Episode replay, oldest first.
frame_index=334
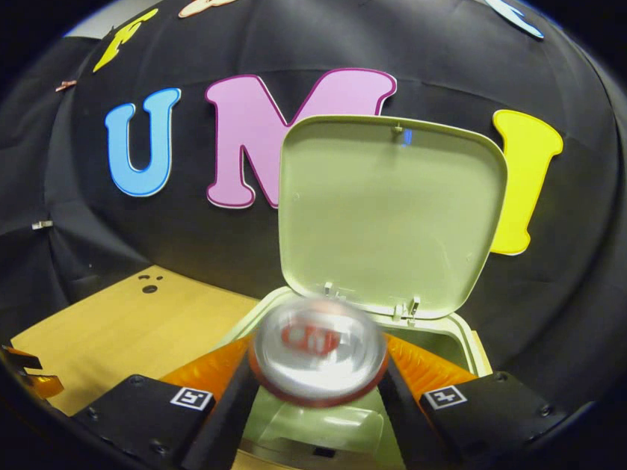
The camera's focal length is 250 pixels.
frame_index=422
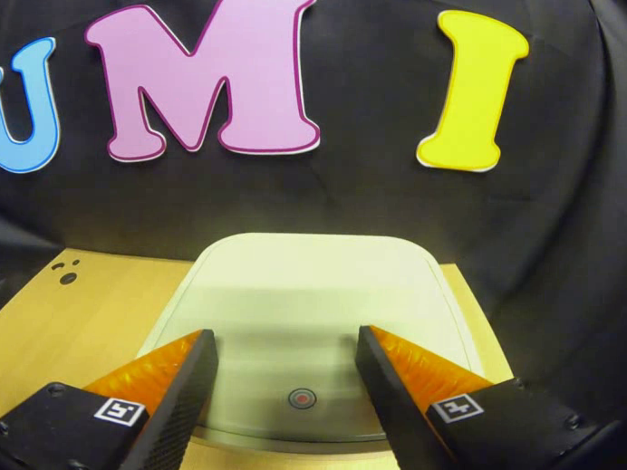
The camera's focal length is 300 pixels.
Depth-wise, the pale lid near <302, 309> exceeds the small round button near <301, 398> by 2.4 in.
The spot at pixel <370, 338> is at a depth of 5.5 in.
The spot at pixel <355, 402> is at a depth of 4.8 in.
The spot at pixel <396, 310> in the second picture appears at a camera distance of 7.3 in.
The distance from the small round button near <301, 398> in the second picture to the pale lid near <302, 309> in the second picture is 2.8 in.
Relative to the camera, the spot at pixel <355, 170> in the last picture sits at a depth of 17.1 in.
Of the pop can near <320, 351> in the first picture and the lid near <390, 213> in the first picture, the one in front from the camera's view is the pop can.
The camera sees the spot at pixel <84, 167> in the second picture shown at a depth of 16.0 in.
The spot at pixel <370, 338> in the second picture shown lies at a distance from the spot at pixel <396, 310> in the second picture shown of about 2.1 in.
